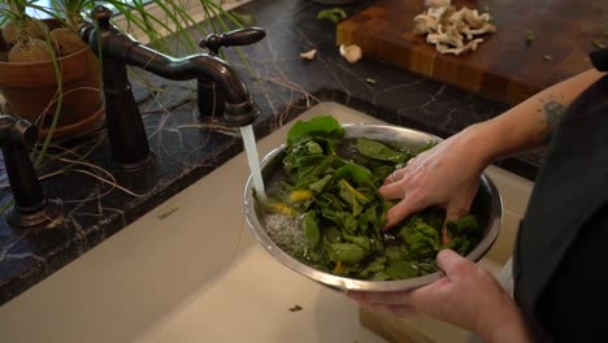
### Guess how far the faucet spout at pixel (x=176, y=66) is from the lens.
120 cm

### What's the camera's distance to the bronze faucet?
121 cm

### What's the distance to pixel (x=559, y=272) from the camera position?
95 cm

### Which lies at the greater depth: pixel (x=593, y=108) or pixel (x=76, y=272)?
pixel (x=76, y=272)

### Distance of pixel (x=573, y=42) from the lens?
165 cm

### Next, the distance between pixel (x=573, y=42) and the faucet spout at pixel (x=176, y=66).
83 cm

